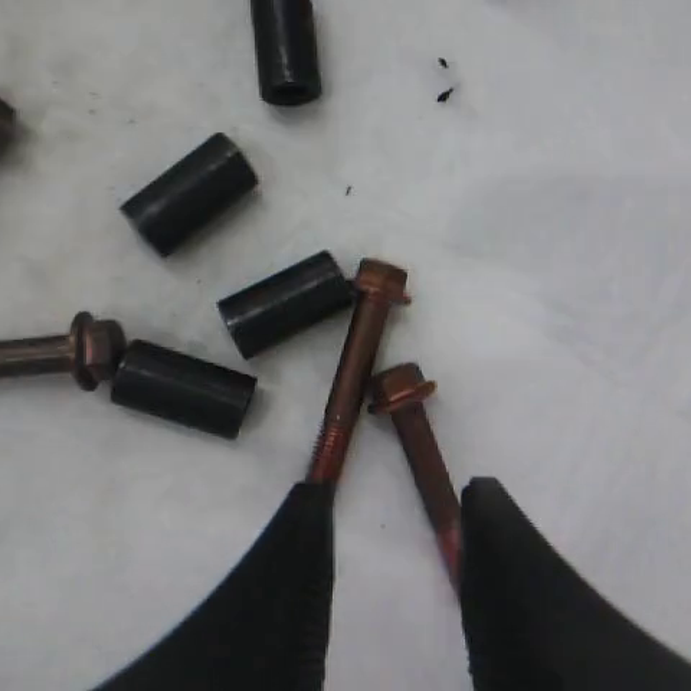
Query: Grasp planning: width of the sleeve? [inches]
Result: 0.7 inches
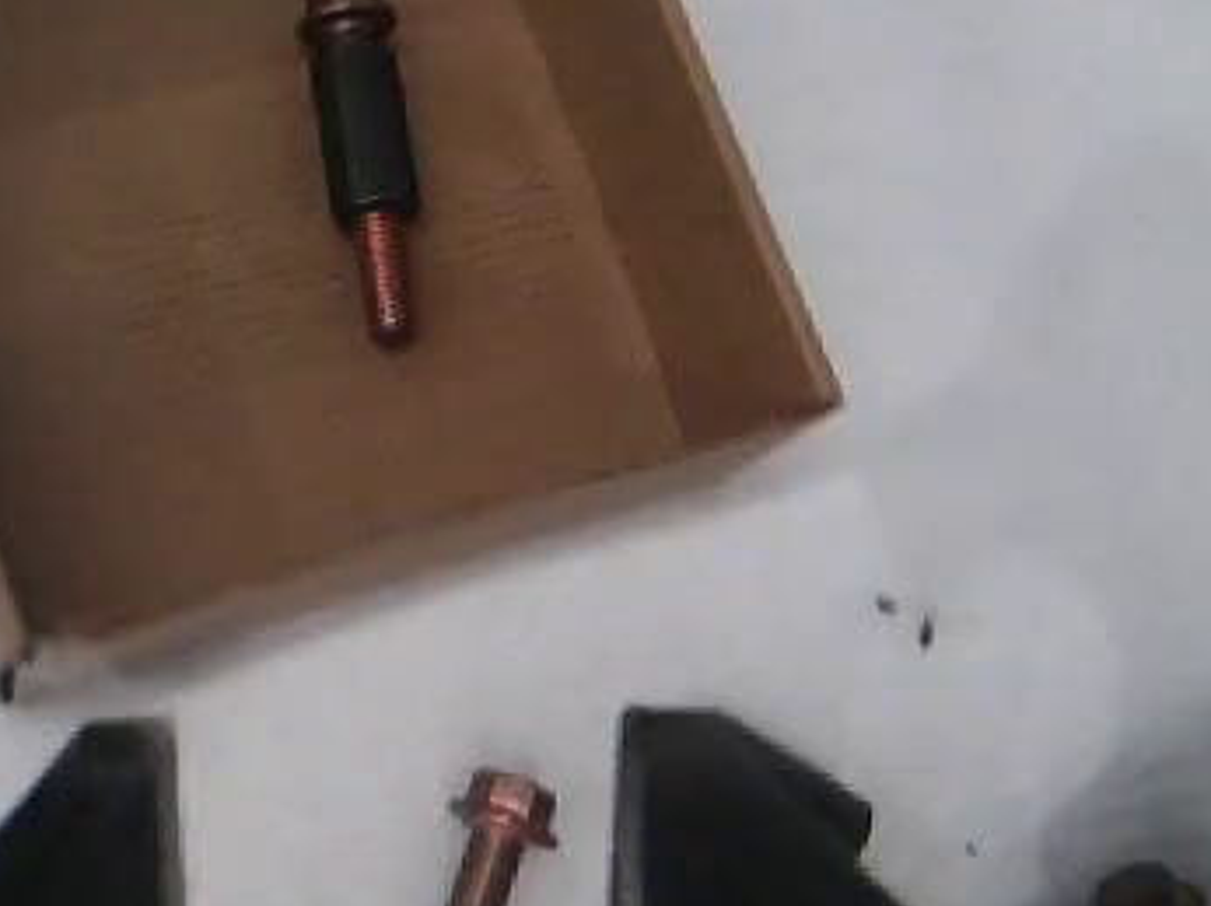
Query: Grasp planning: width of the black sleeve? [inches]
Result: 0.7 inches
